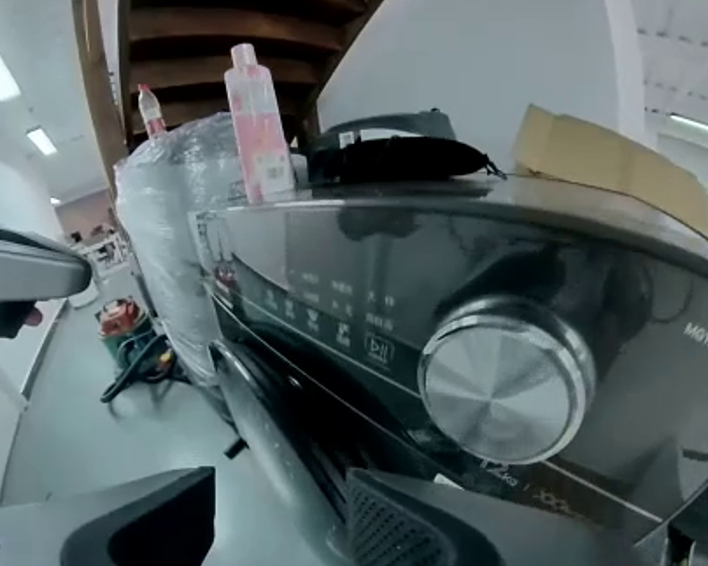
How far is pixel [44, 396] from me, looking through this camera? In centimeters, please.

As far as I can tell, pixel [44, 396] is 88.1 cm from the camera.

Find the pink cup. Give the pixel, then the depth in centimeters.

This photo doesn't show any pink cup.

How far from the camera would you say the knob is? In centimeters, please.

The camera is separated from the knob by 8.4 cm.

